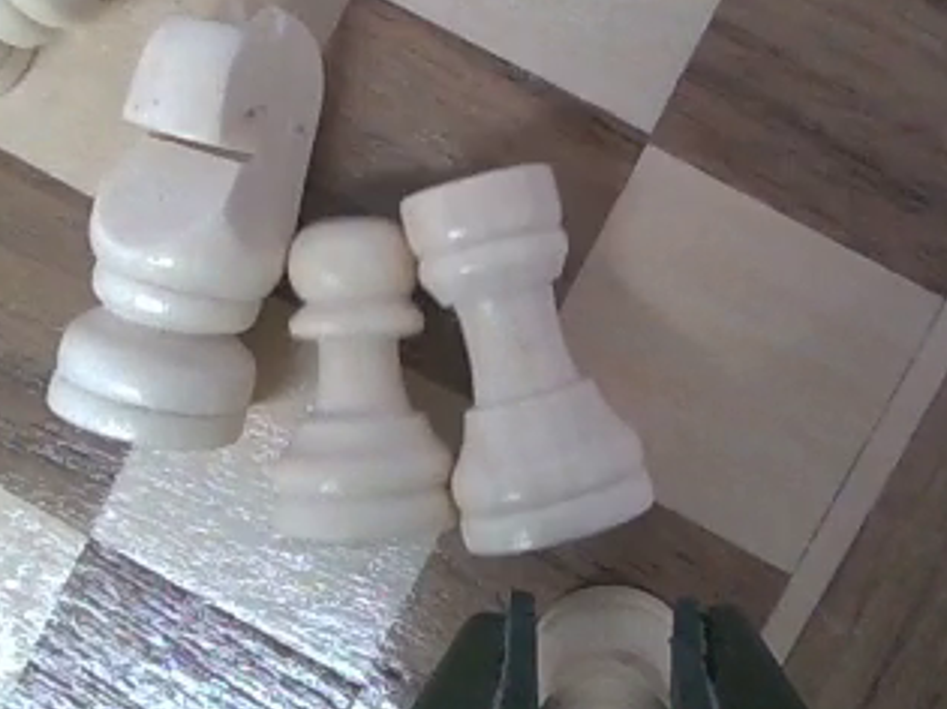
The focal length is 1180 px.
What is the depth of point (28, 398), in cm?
11.4
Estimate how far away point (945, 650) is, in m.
0.11
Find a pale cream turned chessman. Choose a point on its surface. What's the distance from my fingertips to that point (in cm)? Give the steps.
Where the fingertips would meet: at (602, 674), depth ≈ 9.6 cm
Pale cream turned chessman: at (196, 214), depth ≈ 9.8 cm
Ahead = object depth - fingertip depth = 9.8 - 9.6 = 0.2 cm
Right of the fingertips ≈ -3.4 cm
Down from the fingertips ≈ -3.7 cm
Total distance = sqrt(ahead^2 + right^2 + down^2) = sqrt(0.2^2 + (-3.4)^2 + (-3.7)^2) = 5.0 cm
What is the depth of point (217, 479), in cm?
11.2
